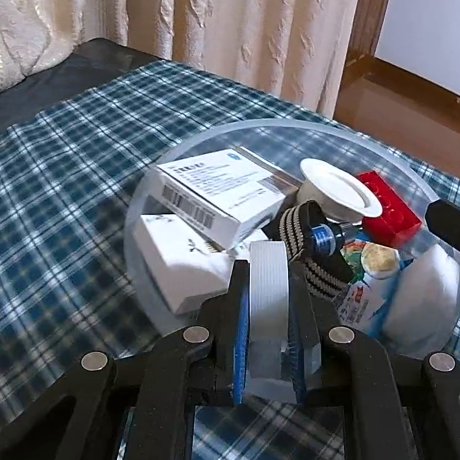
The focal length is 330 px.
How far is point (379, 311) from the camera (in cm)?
17.1
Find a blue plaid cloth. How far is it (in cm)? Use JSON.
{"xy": [24, 291], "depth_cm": 16.5}
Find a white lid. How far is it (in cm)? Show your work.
Position in the image: (338, 185)
Opposite edges: (300, 163), (381, 211)
Apparent size = √((381 − 300)² + (211 − 163)²) = 94 px
True size ≈ 6.3 cm
Depth = focal length × true size ÷ apparent size = 330 × 6.3 ÷ 94 = 22.1 cm
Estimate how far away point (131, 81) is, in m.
0.38
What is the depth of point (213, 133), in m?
0.26
